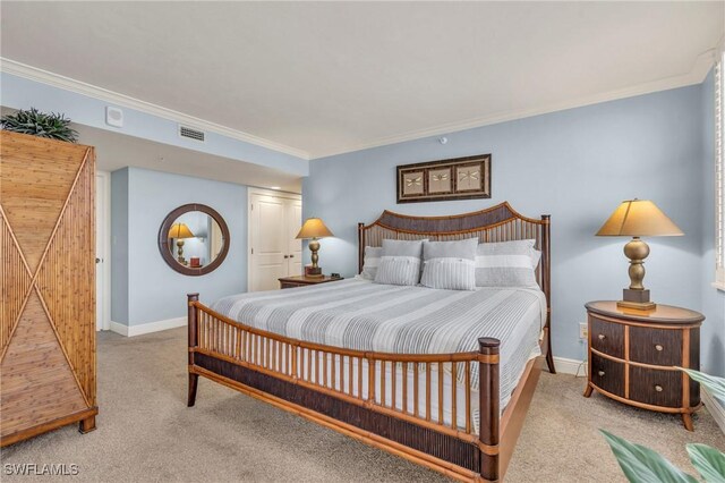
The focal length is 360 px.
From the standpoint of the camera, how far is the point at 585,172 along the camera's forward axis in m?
3.14

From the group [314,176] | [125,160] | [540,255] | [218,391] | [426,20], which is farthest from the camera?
[314,176]

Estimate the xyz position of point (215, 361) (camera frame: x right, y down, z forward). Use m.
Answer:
(-0.97, 0.79, 2.35)

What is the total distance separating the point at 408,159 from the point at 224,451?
3350mm

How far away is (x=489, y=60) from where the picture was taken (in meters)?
2.52

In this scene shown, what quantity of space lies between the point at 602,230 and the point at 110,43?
3640 mm

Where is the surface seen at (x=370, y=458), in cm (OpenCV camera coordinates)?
(5, 117, 192)

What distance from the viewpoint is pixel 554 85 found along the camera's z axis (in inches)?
114

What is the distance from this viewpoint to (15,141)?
1979 millimetres

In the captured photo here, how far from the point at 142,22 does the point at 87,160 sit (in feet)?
2.98

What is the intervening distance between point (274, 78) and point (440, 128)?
1.92m

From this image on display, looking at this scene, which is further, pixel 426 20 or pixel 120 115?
pixel 120 115

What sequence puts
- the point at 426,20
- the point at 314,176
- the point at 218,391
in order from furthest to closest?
the point at 314,176 > the point at 218,391 > the point at 426,20

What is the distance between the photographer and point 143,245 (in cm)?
454

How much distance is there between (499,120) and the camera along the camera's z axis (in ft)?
11.8

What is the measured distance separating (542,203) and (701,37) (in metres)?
1.51

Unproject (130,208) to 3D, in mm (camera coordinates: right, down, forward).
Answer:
(-2870, -414, 4410)

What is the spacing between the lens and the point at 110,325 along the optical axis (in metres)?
4.71

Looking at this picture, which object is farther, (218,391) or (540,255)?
(540,255)

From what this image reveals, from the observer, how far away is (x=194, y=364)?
8.17 ft

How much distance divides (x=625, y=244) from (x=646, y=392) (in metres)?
1.15

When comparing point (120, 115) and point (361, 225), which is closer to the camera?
point (120, 115)

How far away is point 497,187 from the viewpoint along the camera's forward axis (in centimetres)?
361
